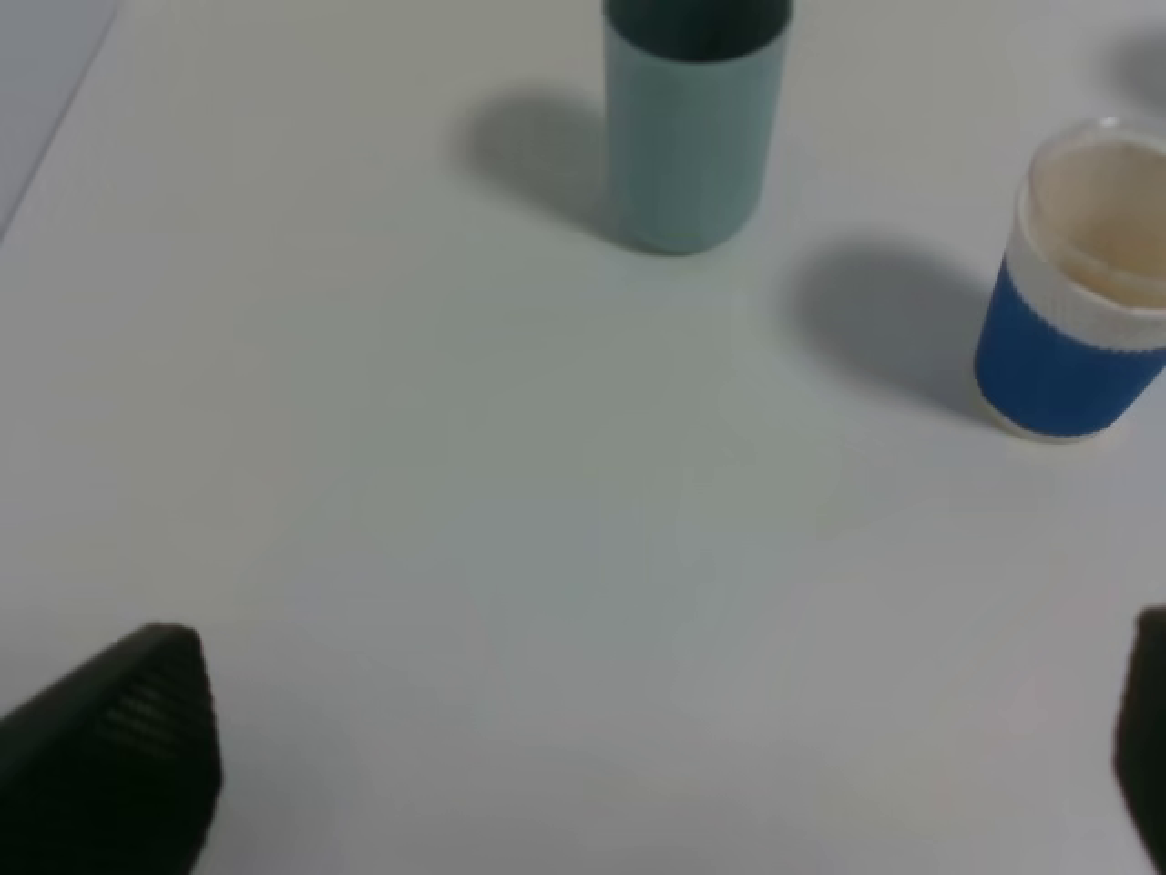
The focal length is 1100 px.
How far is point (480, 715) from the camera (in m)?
0.34
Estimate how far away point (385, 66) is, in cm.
50.6
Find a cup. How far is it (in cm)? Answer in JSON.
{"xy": [695, 64], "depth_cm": 35.9}
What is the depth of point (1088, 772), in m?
0.33
